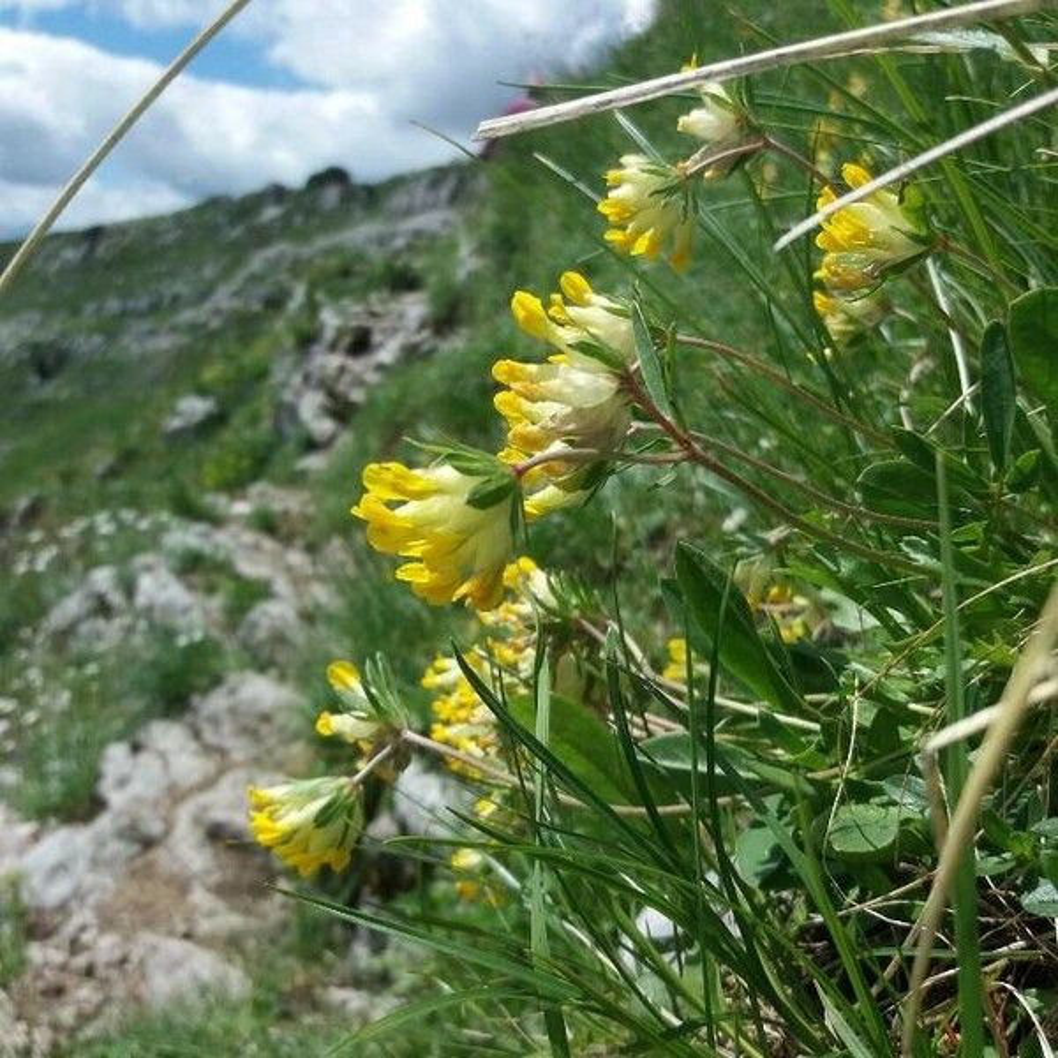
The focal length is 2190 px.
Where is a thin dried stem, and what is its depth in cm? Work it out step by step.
Position in the image: (953, 334)
Edge pixels: (930, 258), (972, 413)
Apparent size = √((972 - 930)² + (413 - 258)²) = 161 px
Physical size ≈ 3.5 cm
Distance = focal length × physical size / apparent size = 2190 × 3.5 / 161 = 47.6 cm
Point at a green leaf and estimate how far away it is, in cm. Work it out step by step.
Position in the image: (732, 628)
Edge pixels: (678, 545), (796, 713)
Apparent size = √((796 - 678)² + (713 - 545)²) = 205 px
Physical size ≈ 4.2 cm
Distance = focal length × physical size / apparent size = 2190 × 4.2 / 205 = 44.9 cm
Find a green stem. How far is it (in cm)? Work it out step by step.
Position in the image: (759, 492)
Edge pixels: (628, 383), (921, 573)
Apparent size = √((921 - 628)² + (573 - 383)²) = 349 px
Physical size ≈ 6.4 cm
Distance = focal length × physical size / apparent size = 2190 × 6.4 / 349 = 40.2 cm
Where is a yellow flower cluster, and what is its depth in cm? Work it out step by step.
Position in the image: (566, 390)
Edge pixels: (545, 512), (582, 275)
Apparent size = √((582 - 545)² + (512 - 275)²) = 240 px
Physical size ≈ 4.5 cm
Distance = focal length × physical size / apparent size = 2190 × 4.5 / 240 = 41.1 cm
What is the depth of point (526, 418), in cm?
41.4
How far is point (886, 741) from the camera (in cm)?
43.2
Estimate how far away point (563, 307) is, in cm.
43.3
